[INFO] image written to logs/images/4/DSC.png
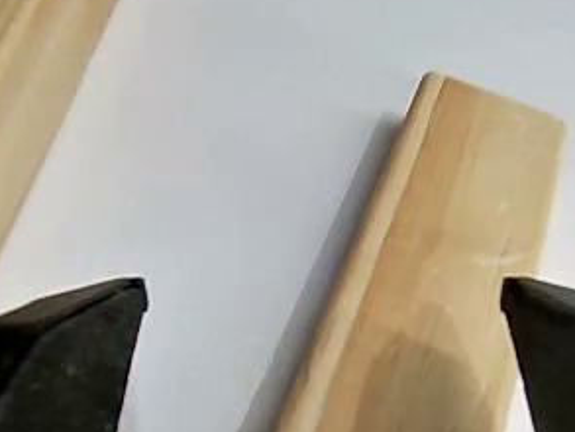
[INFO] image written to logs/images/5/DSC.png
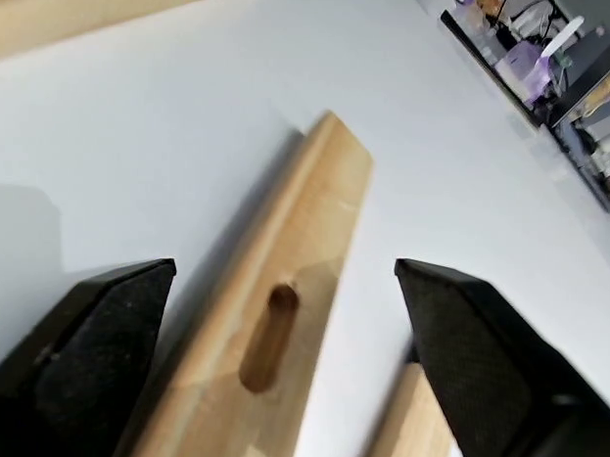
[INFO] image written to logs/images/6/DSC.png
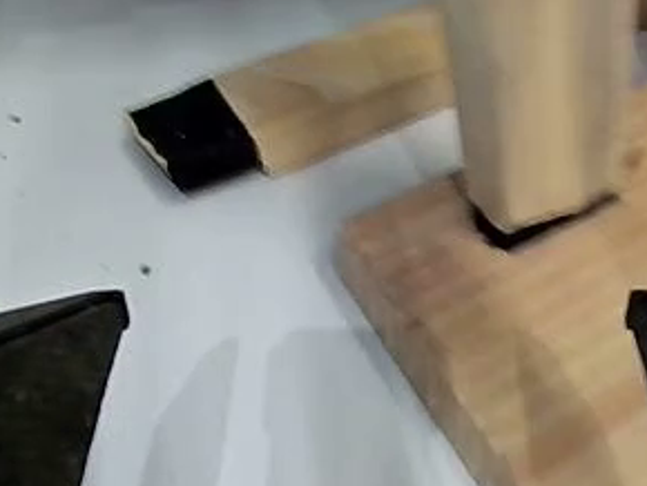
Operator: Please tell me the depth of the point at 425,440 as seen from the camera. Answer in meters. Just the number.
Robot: 0.160
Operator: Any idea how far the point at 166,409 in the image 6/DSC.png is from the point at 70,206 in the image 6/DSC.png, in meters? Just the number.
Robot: 0.081
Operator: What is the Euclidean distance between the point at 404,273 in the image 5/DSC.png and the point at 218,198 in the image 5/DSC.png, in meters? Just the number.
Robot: 0.077
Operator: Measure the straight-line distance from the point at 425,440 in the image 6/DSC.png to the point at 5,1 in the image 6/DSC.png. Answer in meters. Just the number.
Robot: 0.253
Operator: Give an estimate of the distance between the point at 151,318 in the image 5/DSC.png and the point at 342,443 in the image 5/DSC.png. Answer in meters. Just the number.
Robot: 0.077
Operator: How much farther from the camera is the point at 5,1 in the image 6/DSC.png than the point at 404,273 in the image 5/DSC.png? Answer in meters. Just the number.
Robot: 0.205
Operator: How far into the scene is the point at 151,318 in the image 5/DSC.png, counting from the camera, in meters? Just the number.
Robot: 0.080
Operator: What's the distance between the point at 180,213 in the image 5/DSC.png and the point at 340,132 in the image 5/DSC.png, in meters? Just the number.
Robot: 0.092
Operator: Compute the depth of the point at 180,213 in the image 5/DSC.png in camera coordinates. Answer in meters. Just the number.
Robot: 0.110
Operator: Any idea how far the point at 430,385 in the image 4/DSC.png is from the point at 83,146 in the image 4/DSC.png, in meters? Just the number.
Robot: 0.103
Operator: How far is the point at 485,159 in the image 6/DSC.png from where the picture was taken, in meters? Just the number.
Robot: 0.152
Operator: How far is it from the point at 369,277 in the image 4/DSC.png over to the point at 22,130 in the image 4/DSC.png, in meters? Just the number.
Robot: 0.084
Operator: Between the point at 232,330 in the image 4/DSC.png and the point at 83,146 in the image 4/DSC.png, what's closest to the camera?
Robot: point at 232,330 in the image 4/DSC.png
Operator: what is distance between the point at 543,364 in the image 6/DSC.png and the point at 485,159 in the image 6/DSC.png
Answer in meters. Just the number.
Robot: 0.048
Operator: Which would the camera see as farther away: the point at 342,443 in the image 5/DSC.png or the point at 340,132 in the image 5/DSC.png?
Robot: point at 340,132 in the image 5/DSC.png
